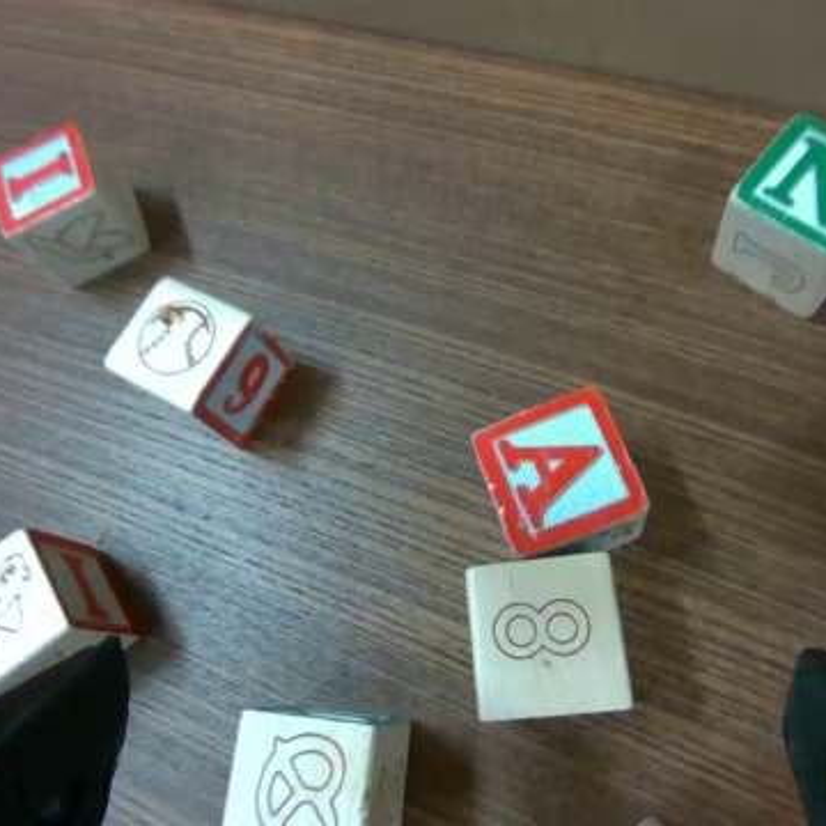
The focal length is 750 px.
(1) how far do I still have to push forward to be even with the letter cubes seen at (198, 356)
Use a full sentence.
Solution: In the pointing direction, the distance still to close between the jaws and the letter cubes seen at (198, 356) is 97 mm.
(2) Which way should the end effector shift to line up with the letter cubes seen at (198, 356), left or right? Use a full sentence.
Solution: From the hand's current position, the letter cubes seen at (198, 356) is to the left.
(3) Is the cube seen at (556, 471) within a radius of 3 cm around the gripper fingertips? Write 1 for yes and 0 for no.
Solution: 0
